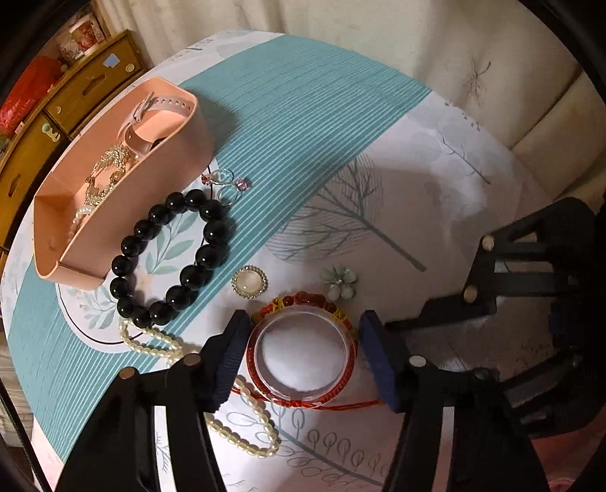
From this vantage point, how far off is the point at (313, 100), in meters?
0.175
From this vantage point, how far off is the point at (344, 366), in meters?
0.115
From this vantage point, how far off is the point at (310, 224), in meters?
0.141
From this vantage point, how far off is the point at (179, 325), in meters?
0.124
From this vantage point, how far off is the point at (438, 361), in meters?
0.116
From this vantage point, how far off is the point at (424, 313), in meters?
0.102
